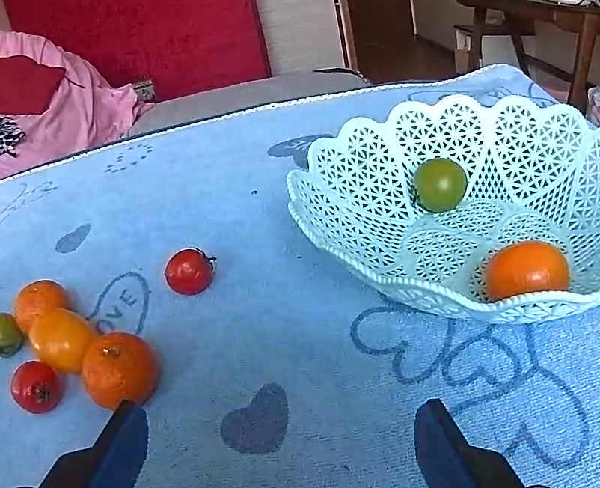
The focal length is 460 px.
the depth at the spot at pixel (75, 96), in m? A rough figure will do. 1.71 m
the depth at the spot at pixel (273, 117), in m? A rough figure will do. 0.51 m
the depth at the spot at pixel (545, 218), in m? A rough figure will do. 0.27 m
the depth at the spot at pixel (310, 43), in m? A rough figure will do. 3.18 m
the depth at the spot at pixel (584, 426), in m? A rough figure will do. 0.15 m
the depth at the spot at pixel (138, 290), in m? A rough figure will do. 0.29 m
